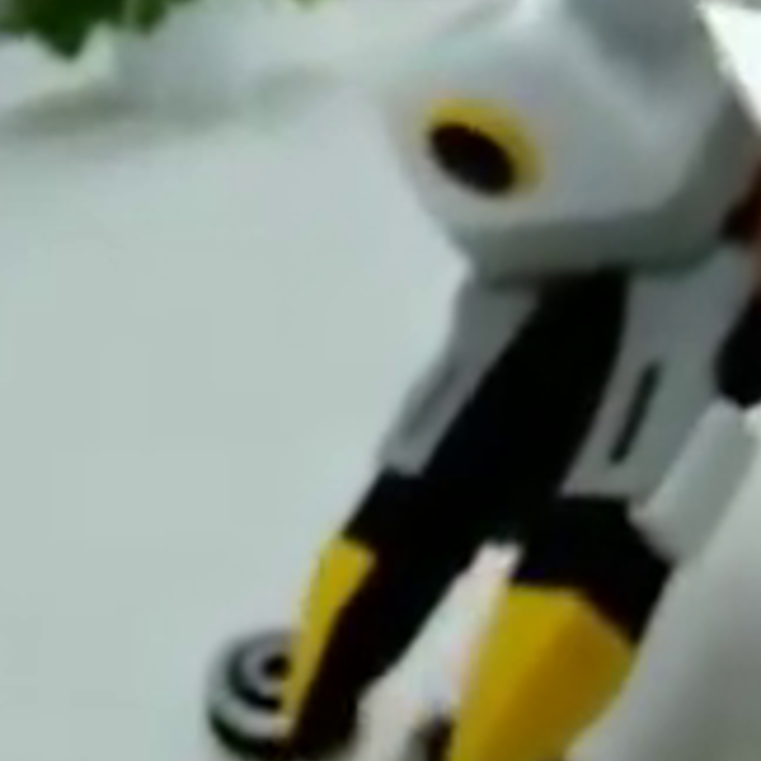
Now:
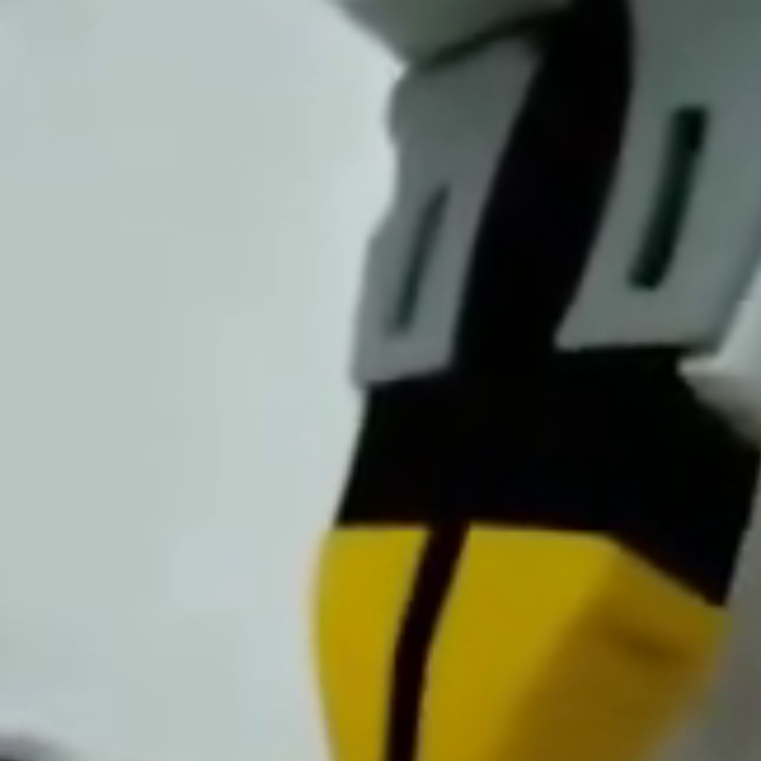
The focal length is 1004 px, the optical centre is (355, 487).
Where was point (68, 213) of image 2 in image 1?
[338, 331]
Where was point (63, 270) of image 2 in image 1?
[335, 371]
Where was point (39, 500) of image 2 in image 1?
[320, 513]
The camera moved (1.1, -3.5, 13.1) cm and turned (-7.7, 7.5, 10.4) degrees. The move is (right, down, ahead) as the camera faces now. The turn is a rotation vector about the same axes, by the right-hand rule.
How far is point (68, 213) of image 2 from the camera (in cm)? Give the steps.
Match in image 1: (338, 331)
Lens distortion: too large to triangulate
Depth by eye: about 32.9 cm
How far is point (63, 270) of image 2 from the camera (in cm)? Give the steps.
Match in image 1: (335, 371)
Lens distortion: too large to triangulate
Depth by eye: about 30.0 cm
